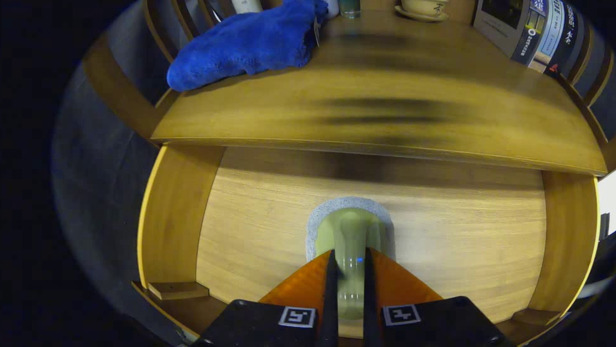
distant one of the spot at pixel (x=375, y=182), the rumpled blue cloth at (x=243, y=47):
the spot at pixel (x=375, y=182)
3D dist the light wooden drawer at (x=446, y=233) to the spot at pixel (x=249, y=191):
24.2 cm
depth reading for the light wooden drawer at (x=446, y=233):
17.8 cm
nearest to cam (the spot at pixel (x=421, y=54)|the spot at pixel (x=432, y=147)):
the spot at pixel (x=432, y=147)
nearest to cam (the spot at pixel (x=249, y=191)|the spot at pixel (x=339, y=92)):
the spot at pixel (x=339, y=92)
camera range to the spot at pixel (x=459, y=262):
15.9 cm
the spot at pixel (x=302, y=135) z distance from camera:
12.9 cm
